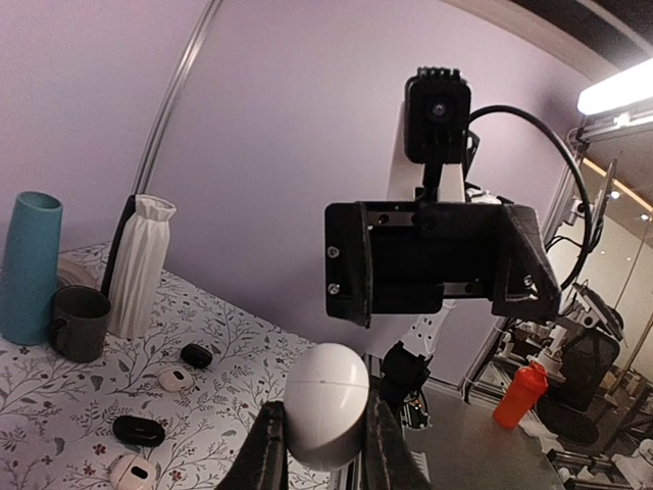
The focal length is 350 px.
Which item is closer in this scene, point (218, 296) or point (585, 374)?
point (218, 296)

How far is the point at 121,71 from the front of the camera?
62.5 cm

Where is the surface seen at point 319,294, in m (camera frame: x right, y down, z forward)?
(-0.008, 0.134, 0.851)

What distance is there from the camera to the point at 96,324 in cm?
40.4

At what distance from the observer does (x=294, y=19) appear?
0.772 meters

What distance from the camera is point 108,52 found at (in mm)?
560

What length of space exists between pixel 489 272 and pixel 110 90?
79.1 centimetres

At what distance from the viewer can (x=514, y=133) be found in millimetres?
732

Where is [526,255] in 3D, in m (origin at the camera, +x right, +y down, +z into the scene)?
(0.100, 0.008, 0.151)

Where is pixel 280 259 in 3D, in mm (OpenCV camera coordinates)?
(-106, 49, 854)

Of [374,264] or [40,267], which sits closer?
[374,264]

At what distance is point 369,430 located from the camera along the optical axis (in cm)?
7.5

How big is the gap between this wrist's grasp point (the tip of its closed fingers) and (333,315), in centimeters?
9.6

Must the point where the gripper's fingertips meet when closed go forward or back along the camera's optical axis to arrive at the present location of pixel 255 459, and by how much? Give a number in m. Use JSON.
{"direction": "back", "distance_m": 0.030}

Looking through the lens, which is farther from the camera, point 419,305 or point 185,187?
point 185,187

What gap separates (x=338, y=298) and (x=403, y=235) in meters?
0.057

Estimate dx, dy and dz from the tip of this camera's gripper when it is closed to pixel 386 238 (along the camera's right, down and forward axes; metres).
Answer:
(0.038, -0.053, 0.117)

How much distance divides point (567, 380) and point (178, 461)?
2.411 m

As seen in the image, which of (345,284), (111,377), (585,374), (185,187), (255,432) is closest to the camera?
(255,432)

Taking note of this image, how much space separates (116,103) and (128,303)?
0.472 meters

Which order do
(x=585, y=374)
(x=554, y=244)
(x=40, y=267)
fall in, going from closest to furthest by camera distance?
1. (x=40, y=267)
2. (x=554, y=244)
3. (x=585, y=374)

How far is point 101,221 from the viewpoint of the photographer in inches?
30.46

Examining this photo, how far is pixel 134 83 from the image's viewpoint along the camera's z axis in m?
0.682

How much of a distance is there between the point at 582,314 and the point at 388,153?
66.0cm

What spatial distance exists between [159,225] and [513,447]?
0.859 metres

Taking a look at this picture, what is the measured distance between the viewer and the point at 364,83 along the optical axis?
771 millimetres

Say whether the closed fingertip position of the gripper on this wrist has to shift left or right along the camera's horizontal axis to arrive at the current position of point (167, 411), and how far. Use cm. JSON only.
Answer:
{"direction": "left", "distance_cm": 21.7}
